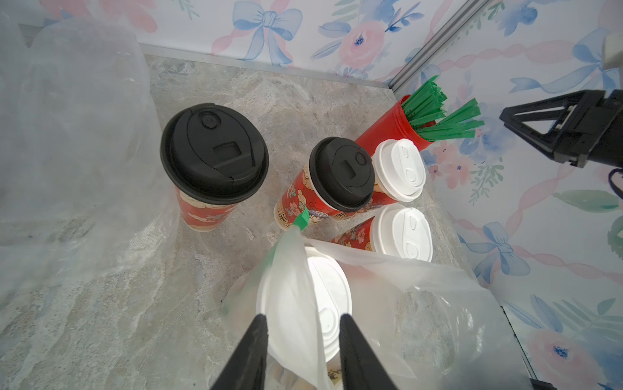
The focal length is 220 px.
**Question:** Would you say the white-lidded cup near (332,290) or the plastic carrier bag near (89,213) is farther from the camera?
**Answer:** plastic carrier bag

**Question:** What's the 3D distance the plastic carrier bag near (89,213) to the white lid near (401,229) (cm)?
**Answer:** 37.3

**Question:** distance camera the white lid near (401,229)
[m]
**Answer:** 0.250

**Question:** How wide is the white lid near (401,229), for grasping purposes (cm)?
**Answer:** 7.4

